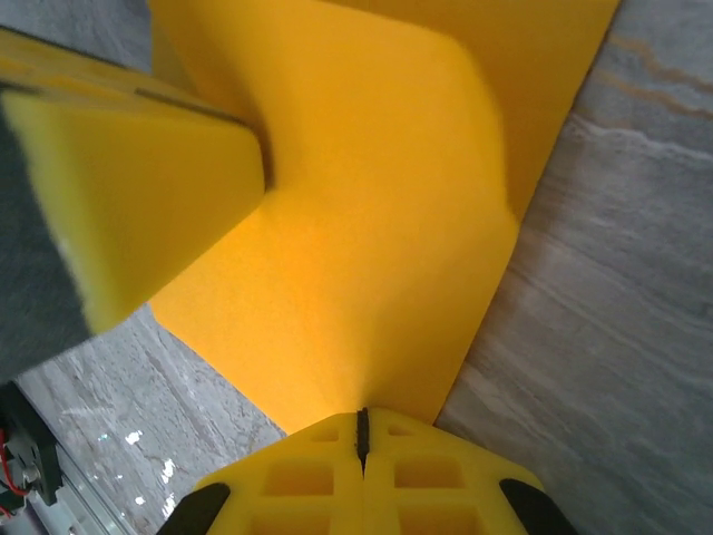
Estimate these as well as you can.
closer to camera: pixel 304,456 or pixel 101,26? Answer: pixel 304,456
checking depth order, pixel 537,411 or pixel 279,252 nearer the camera? Answer: pixel 537,411
Depth order question: does pixel 153,404 come after pixel 474,265 going away from the camera? Answer yes or no. Answer: yes
